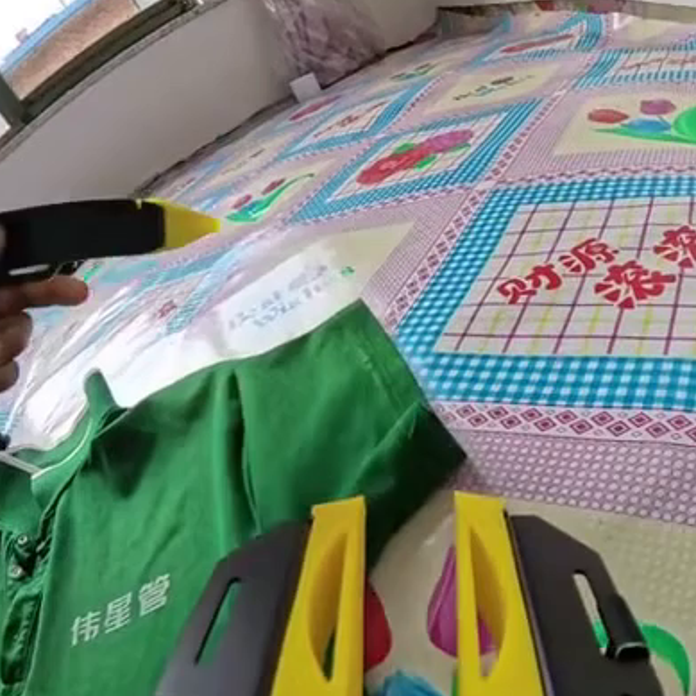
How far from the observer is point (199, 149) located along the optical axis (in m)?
1.565

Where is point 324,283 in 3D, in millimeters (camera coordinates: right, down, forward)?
(-21, -57, 452)

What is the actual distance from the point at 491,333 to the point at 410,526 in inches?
5.29

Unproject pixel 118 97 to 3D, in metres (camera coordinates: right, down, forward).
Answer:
(-0.686, -0.789, 1.416)

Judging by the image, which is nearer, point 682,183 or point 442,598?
point 442,598

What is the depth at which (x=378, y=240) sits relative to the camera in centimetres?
46.8

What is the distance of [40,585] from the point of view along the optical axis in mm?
340

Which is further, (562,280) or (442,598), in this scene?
(562,280)

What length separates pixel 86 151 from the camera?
1466 mm

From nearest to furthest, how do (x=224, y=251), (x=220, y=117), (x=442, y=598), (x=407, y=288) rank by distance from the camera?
(x=442, y=598) → (x=407, y=288) → (x=224, y=251) → (x=220, y=117)

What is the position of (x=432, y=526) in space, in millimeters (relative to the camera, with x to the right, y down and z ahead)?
(38, 80, 217)

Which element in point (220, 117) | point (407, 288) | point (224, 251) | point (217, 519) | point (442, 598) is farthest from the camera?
point (220, 117)

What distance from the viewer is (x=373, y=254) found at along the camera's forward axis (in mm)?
450

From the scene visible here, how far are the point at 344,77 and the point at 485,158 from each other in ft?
3.641

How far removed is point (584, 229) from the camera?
0.342 m

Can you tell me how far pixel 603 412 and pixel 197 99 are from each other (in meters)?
1.608

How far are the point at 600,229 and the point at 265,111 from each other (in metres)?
1.451

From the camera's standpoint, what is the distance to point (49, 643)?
289mm

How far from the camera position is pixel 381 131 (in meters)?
0.775

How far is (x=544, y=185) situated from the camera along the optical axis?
41.5cm

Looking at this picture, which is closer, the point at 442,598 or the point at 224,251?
the point at 442,598

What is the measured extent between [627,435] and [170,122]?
1.639 m

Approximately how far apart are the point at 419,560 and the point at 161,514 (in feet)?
0.667
